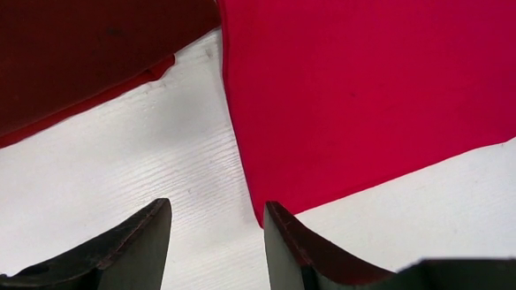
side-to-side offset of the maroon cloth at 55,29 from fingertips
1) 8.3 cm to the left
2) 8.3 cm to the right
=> 1
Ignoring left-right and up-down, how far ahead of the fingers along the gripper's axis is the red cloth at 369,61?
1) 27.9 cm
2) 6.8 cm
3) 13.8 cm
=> 3
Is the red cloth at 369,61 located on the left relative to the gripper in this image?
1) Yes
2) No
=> 2
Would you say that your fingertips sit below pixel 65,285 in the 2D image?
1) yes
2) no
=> 2
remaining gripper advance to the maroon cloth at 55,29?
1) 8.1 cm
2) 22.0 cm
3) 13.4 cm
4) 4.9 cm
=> 1
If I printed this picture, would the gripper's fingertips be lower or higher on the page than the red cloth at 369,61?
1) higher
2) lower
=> 2
